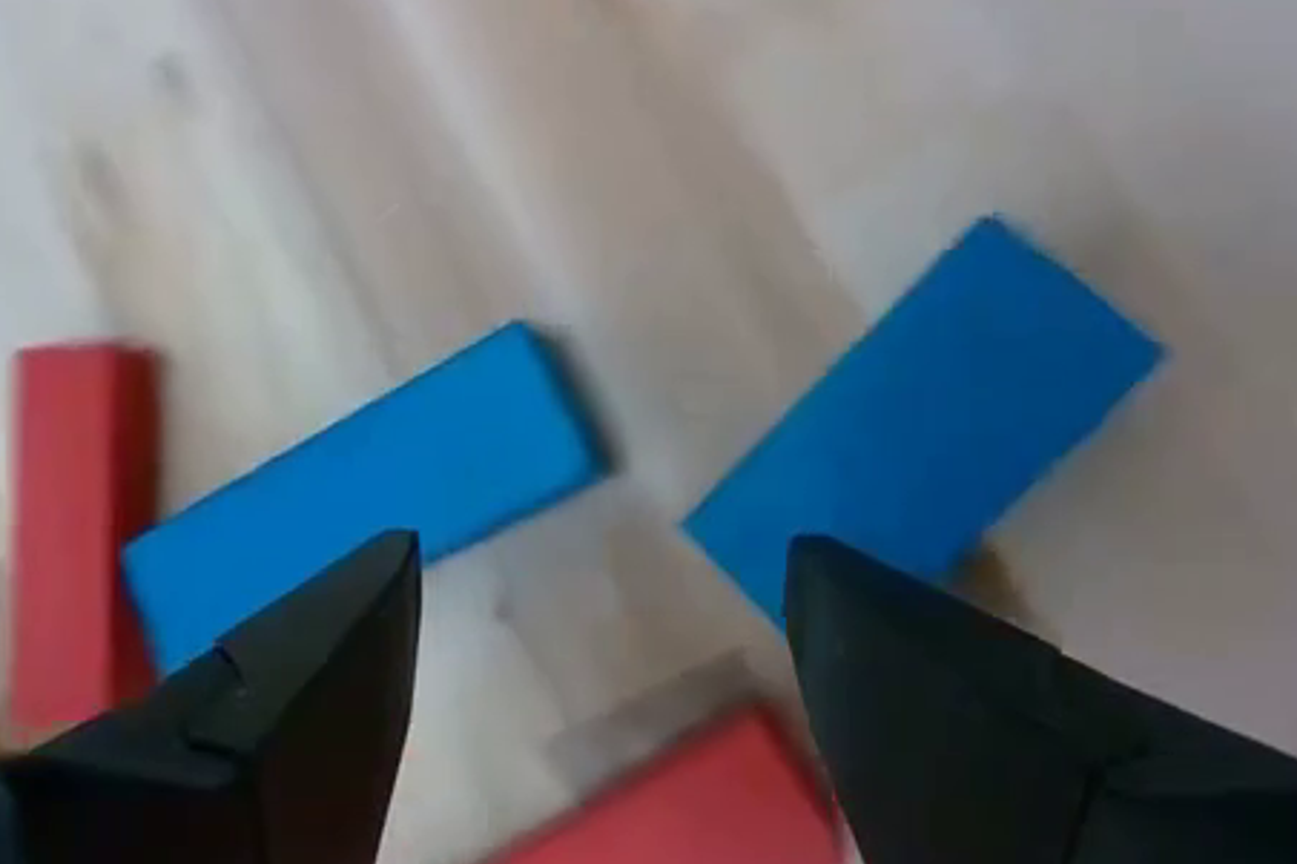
1. Suppose the robot picks up the red block @ (x=87, y=386), then the blue block @ (x=1000, y=360). Which way does its hand move between the picks, right or left?
right
2. If a visual-servo error is the blue block @ (x=1000, y=360)'s pixel position minus the red block @ (x=87, y=386)'s, does the x part of that error point right or left?
right
3. Consider two claims. First: the blue block @ (x=1000, y=360) is farther from the lens than the red block @ (x=87, y=386). Second: the red block @ (x=87, y=386) is farther from the lens than the blue block @ (x=1000, y=360). Which one is wrong, the first claim or the second claim?
the first claim
4. If the blue block @ (x=1000, y=360) gets picked up only if it is not farther from the camera than the red block @ (x=87, y=386), does the blue block @ (x=1000, y=360) get picked up?
yes
